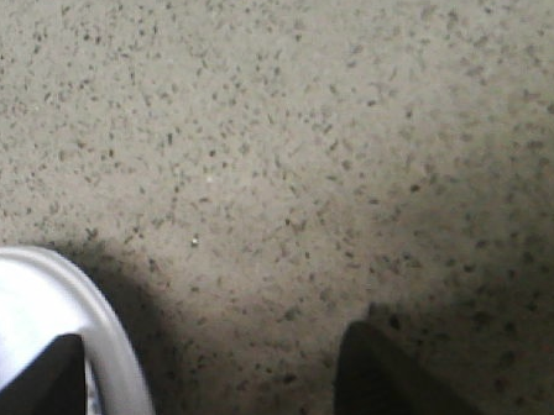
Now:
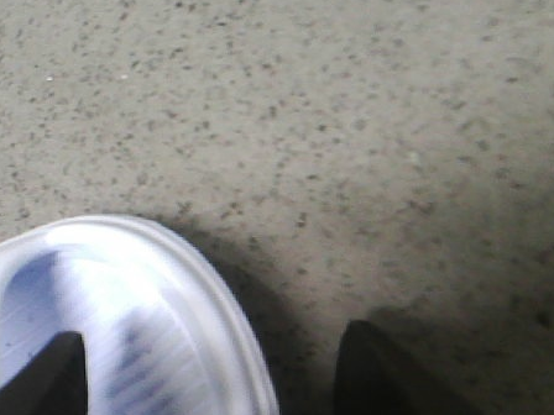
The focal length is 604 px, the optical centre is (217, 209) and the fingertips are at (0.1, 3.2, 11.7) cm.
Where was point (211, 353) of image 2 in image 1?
[100, 374]
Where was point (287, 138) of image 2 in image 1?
[182, 164]
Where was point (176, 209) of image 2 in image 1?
[85, 235]
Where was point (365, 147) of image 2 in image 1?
[249, 170]
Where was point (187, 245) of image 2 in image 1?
[80, 273]
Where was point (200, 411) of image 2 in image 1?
out of view
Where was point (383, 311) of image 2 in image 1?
[263, 323]
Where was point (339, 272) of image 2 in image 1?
[226, 288]
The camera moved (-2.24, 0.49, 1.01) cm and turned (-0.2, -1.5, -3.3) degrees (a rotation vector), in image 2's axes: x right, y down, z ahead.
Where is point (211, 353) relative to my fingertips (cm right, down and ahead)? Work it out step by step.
In image 1: (100, 374)
Lens distortion: small
Without the rotation = (100, 374) rotated by (0.2, 1.5, 3.3) degrees = (107, 364)
Shift in x = 107 - 211 = -104 px
Pixels from centre = 107 - 217 = -110 px
Depth = (focal length * move right - pixels from centre * move ahead) / shift = (604 * (-2.24) - (-110) * 1.01) / (-104) = (-1352.96 - (-111.1)) / (-104) = -1241.86 / (-104) = 11.9 cm
Right of the camera = (x - centre x) * depth / focal length = (211 - 217) * 11.9 / 604 = -0.1 cm
Down from the camera = (y - centre y) * depth / focal length = (353 - 209) * 11.9 / 604 = 2.8 cm
Offset = (right, down, depth) - fingertips = (-0.1, 2.8, 11.9) - (0.1, 3.2, 11.7) = (-0.2, -0.4, 0.2) cm
Between the fingers? yes
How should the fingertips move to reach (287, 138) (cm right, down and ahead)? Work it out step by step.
In image 1: (182, 164)
Lens distortion: small
Without the rotation = (182, 164) rotated by (0.2, 1.5, 3.3) degrees = (201, 160)
Shift in x = 201 - 287 = -86 px
Pixels from centre = 201 - 217 = -16 px
Depth = (focal length * move right - pixels from centre * move ahead) / shift = (604 * (-2.24) - (-16) * 1.01) / (-86) = (-1352.96 - (-16.16)) / (-86) = -1336.8 / (-86) = 15.5 cm
Right of the camera = (x - centre x) * depth / focal length = (287 - 217) * 15.5 / 604 = 1.8 cm
Down from the camera = (y - centre y) * depth / focal length = (138 - 209) * 15.5 / 604 = -1.8 cm
Offset = (right, down, depth) - fingertips = (1.8, -1.8, 15.5) - (0.1, 3.2, 11.7) = (1.7, -5.0, 3.8) cm
Between the fingers? no
